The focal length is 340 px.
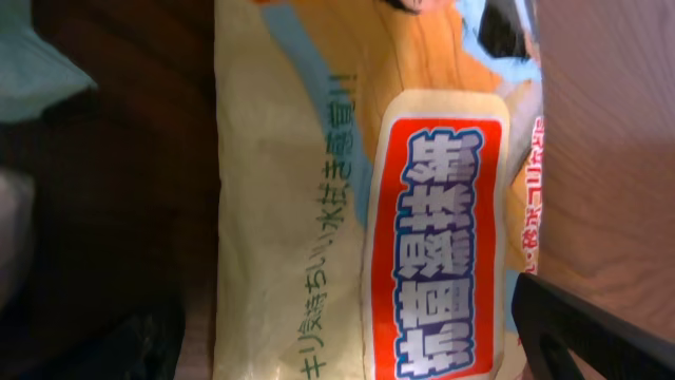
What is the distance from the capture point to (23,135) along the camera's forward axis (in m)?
0.078

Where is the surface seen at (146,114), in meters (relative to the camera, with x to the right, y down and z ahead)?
(-0.051, -0.020, 0.092)

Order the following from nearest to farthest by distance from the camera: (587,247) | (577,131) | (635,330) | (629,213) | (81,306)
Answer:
(635,330) → (81,306) → (577,131) → (587,247) → (629,213)

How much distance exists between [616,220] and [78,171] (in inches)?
13.72

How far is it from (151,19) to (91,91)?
25 millimetres

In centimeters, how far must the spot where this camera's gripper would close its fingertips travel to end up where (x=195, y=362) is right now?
4.6

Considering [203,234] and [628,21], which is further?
[628,21]

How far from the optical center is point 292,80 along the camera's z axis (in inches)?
3.14

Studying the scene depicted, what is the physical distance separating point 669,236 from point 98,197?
48.7 cm

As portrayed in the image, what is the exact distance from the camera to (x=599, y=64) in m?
0.239

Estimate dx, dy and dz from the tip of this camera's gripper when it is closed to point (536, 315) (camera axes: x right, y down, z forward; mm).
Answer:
(50, -3, -11)

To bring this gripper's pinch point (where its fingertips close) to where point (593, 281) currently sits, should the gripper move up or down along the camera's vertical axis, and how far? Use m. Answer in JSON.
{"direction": "down", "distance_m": 0.035}

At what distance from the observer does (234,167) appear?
0.267ft

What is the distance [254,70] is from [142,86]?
3.5 cm

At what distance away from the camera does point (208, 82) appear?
10.0cm

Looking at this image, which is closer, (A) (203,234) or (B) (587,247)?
(A) (203,234)

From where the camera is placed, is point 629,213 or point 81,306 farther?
point 629,213

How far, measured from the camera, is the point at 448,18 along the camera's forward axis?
8.9 centimetres

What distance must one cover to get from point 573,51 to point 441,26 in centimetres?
18.7

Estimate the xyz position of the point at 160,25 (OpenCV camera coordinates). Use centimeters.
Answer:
(-4.7, -4.4, 9.2)

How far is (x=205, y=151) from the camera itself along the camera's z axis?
0.101m

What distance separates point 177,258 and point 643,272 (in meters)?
0.404

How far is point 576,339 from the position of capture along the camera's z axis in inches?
2.80

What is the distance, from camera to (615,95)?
0.257m

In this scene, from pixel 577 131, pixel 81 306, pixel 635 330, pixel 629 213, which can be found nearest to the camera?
pixel 635 330

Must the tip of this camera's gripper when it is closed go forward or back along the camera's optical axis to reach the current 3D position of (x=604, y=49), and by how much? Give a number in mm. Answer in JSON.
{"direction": "forward", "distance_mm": 148}

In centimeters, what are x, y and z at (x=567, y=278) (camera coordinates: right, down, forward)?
(16.1, 6.2, 23.3)
